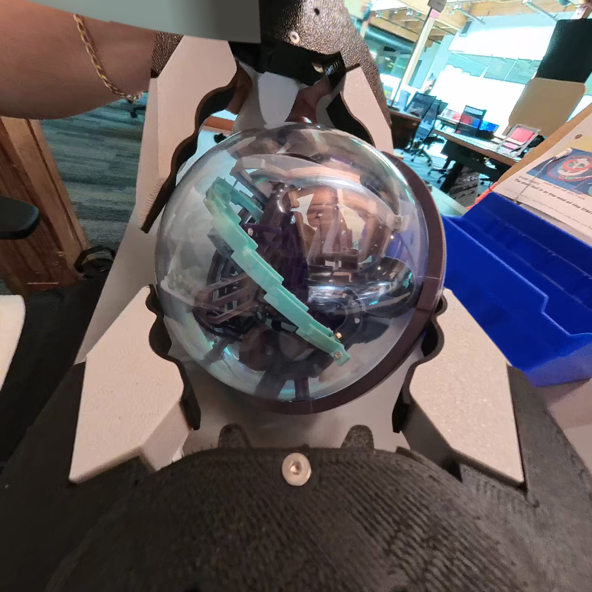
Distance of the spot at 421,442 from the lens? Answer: 6.5cm
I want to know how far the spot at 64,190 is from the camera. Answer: 77.1cm
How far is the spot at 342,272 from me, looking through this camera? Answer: 9.8cm
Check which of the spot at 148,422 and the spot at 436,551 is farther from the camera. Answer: The spot at 148,422
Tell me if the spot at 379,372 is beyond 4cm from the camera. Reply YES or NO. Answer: YES
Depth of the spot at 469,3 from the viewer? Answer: 462.8cm
